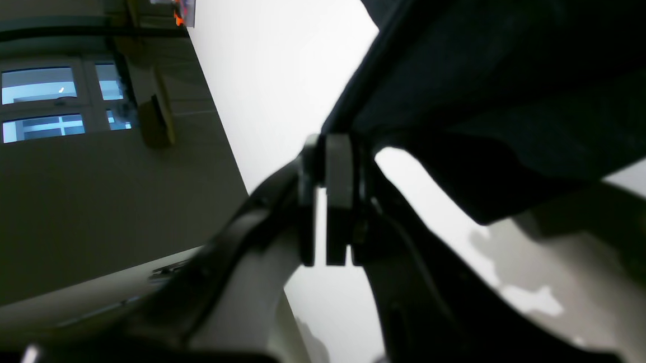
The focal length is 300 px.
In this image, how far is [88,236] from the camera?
1.657 m

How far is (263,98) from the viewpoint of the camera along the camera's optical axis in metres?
0.413

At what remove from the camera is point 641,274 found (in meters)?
0.119

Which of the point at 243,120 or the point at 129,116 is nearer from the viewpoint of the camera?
the point at 243,120

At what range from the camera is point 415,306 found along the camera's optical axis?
2.56 inches

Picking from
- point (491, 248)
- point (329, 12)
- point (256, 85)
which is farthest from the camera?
point (256, 85)

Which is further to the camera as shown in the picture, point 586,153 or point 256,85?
point 256,85

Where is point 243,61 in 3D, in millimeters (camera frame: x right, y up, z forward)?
(-114, 174, 446)

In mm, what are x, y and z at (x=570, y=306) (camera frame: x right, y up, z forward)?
(123, -62, 144)

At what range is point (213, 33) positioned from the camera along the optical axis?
0.541 metres

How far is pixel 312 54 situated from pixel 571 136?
23.1 centimetres

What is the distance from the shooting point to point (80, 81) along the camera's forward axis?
2114 mm

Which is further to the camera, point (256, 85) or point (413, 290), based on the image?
point (256, 85)

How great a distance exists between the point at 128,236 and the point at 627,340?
6.559 ft

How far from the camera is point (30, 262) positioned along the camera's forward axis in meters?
1.559

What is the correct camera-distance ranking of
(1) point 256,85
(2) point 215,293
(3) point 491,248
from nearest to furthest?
(2) point 215,293
(3) point 491,248
(1) point 256,85

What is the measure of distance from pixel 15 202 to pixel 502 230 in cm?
225.6

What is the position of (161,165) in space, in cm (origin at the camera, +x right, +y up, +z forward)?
(-97.9, 9.5, 187.9)

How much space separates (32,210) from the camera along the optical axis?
1634 millimetres

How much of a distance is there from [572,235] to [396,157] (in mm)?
116

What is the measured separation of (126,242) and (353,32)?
74.21 inches

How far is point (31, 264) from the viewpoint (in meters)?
1.560
